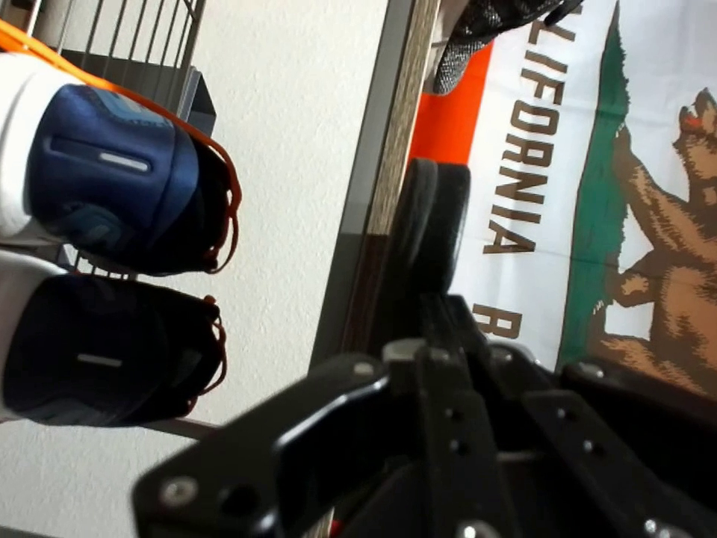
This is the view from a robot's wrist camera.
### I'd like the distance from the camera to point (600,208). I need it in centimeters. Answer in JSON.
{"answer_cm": 95.5}

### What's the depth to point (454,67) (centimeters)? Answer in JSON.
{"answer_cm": 47.7}

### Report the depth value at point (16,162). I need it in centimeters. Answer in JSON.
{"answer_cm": 23.5}

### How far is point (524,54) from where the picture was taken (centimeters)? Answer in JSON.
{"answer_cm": 97.3}

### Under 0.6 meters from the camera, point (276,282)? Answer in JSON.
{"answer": false}

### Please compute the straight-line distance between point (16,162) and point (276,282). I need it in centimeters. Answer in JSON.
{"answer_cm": 69.5}

